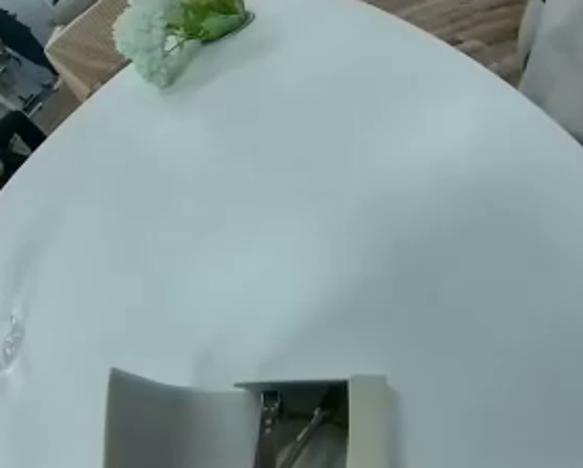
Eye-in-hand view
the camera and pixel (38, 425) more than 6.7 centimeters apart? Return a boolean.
true
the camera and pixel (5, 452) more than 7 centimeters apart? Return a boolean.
true
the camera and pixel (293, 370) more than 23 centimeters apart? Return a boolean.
false
